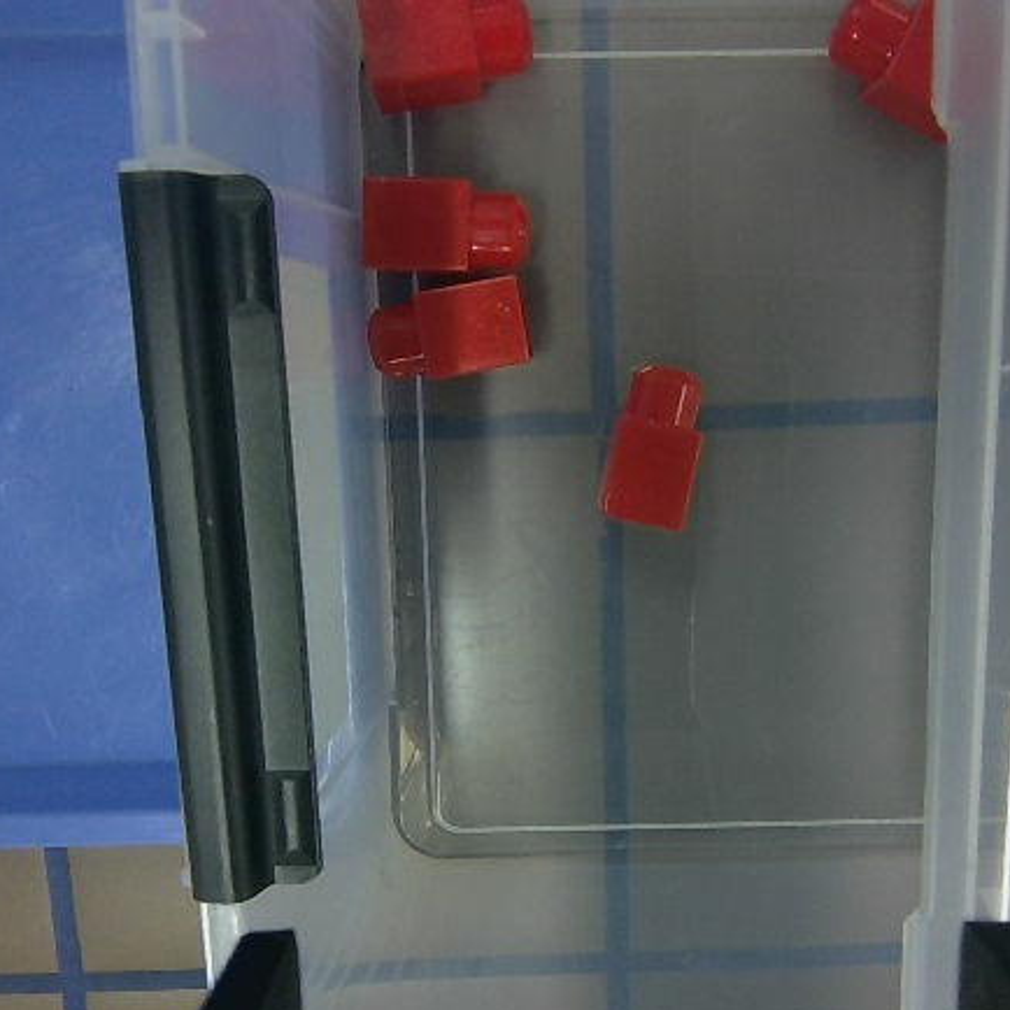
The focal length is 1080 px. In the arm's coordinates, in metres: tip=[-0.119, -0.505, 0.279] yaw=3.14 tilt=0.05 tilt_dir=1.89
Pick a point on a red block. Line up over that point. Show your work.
Red block: pixel (655, 452)
Where the gripper would land: (564, 595)
Error right in the image ≈ 0.032 m
Error up in the image ≈ 0.059 m
Image right, in the arm's axes = (cos(yaw), sin(yaw)) = (cos(3.14), sin(3.14)) = (-1.000, 0.002)
Image up, in the arm's axes = (-sin(yaw), cos(yaw)) = (-0.002, -1.000)
Move = error right × image right + error up × image up = 0.032 × (-1.000, 0.002) + 0.059 × (-0.002, -1.000) = (-0.032, -0.059) m
Goal = tip + move = (-0.119, -0.505) + (-0.032, -0.059) = (-0.151, -0.564) m
Distance to move = √((-0.032)² + (-0.059)²) = 0.067 m
Already lined up (within 0.02 m)? 0.067 ≥ 0.02, so no
